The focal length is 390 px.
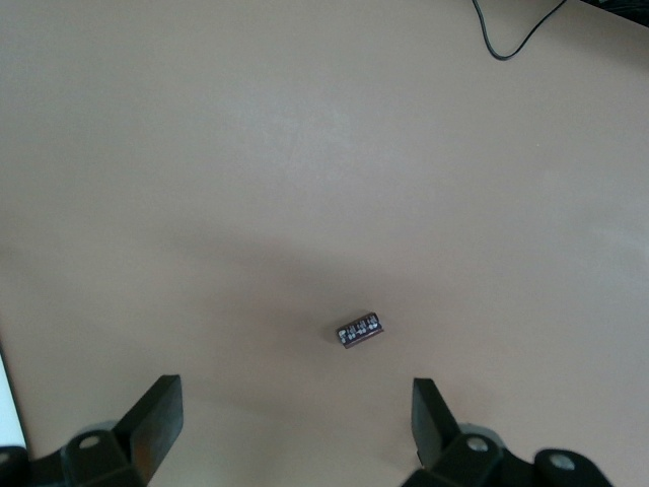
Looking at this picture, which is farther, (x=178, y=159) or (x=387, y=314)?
(x=387, y=314)

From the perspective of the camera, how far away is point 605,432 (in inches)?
24.65

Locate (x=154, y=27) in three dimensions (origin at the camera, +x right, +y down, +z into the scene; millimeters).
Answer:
(-227, -286, 511)

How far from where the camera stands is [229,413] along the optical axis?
59.2 centimetres

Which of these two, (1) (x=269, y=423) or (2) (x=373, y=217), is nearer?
(2) (x=373, y=217)

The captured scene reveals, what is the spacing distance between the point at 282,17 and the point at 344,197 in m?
0.252

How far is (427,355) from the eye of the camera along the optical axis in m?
0.594

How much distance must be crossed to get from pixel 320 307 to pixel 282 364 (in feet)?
0.343

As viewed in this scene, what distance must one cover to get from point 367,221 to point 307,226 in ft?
0.280

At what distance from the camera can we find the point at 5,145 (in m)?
0.523

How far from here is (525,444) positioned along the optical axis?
0.623 m

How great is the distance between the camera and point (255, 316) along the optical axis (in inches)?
22.56

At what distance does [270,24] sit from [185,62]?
124 millimetres

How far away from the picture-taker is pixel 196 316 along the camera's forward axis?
1.867 feet

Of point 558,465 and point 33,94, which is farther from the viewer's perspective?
point 33,94

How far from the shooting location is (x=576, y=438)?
2.052 feet

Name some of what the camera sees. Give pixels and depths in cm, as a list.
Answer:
- small black component (360, 329): 56.1 cm

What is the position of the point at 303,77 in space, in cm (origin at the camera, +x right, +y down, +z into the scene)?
(-3.2, -22.6, 52.9)
